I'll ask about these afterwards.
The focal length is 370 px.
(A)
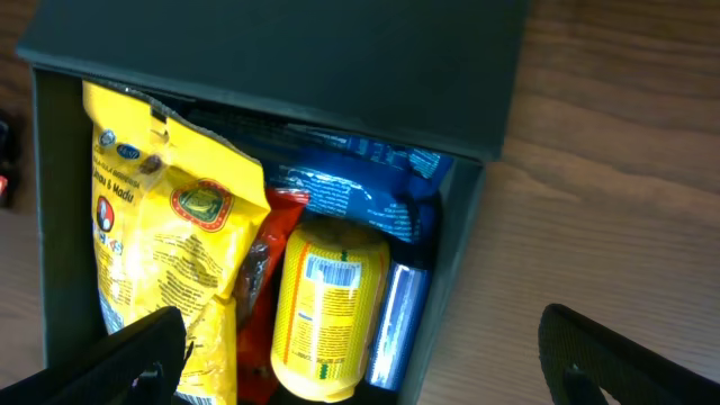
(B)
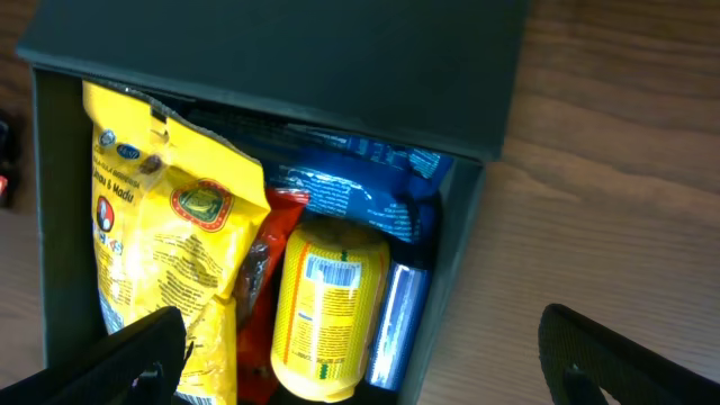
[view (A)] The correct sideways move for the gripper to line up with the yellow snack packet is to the left.
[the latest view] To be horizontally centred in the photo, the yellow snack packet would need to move right.
